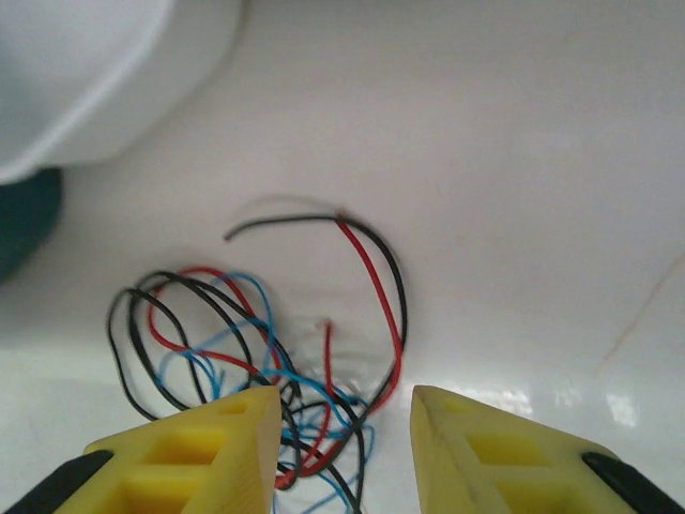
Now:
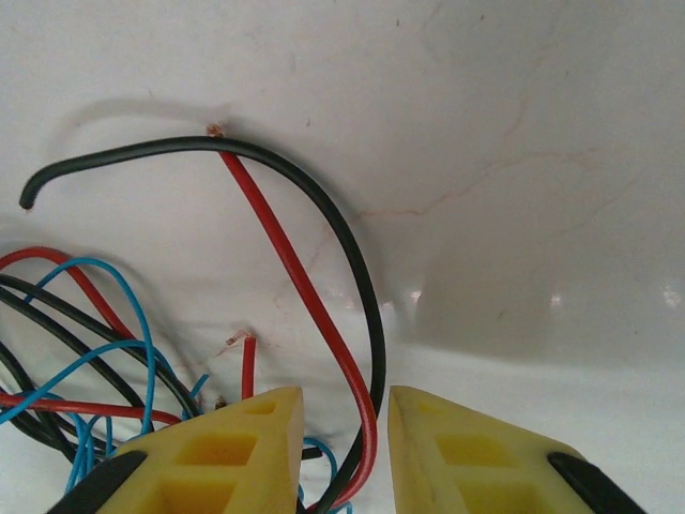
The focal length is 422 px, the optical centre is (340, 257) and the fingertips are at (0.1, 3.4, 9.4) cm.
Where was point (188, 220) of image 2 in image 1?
[310, 257]
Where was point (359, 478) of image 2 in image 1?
[390, 392]
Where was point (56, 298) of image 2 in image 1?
[221, 293]
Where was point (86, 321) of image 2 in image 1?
[237, 308]
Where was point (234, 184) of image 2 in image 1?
[342, 241]
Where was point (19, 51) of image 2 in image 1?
[239, 166]
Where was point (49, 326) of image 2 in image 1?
[216, 307]
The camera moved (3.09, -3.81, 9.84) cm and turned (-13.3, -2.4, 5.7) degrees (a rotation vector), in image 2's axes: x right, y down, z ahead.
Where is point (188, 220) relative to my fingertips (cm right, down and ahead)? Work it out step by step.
Match in image 1: (310, 257)
Lens distortion: small
With the camera's turn undone = (310, 257) rotated by (13.3, 2.4, -5.7) degrees = (322, 160)
Parallax in x = 322 - 188 = 134 px
Pixels from centre = 322 - 340 = -18 px
Depth = (focal length * move right - pixels from centre * move ahead) / parallax = (422 * 3.09 - (-18) * 9.84) / 134 = (1303.98 - (-177.12)) / 134 = 1481.1 / 134 = 11.1 cm
Right of the camera = (x - centre x) * depth / focal length = (188 - 340) * 11.1 / 422 = -4.0 cm
Down from the camera = (y - centre y) * depth / focal length = (220 - 257) * 11.1 / 422 = -1.0 cm
From the fingertips = (right, down, depth) - fingertips = (-4.0, -1.0, 11.1) - (0.1, 3.4, 9.4) = (-4.1, -4.4, 1.7) cm
Would closing now pinch that exact spot? no
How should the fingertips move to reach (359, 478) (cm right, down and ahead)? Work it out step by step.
Match in image 1: (390, 392)
Lens distortion: small
With the camera's turn undone = (390, 392) rotated by (13.3, 2.4, -5.7) degrees = (413, 284)
Parallax in y = 284 - 478 = -194 px
Pixels from centre = 284 - 257 = 27 px
Depth = (focal length * move down - pixels from centre * move ahead) / parallax = (422 * (-3.81) - 27 * 9.84) / (-194) = (-1607.82 - 265.68) / (-194) = -1873.5 / (-194) = 9.7 cm
Right of the camera = (x - centre x) * depth / focal length = (359 - 340) * 9.7 / 422 = 0.4 cm
Down from the camera = (y - centre y) * depth / focal length = (478 - 257) * 9.7 / 422 = 5.1 cm
From the fingertips = (right, down, depth) - fingertips = (0.4, 5.1, 9.7) - (0.1, 3.4, 9.4) = (0.3, 1.7, 0.3) cm
Would closing now pinch that exact spot? maybe
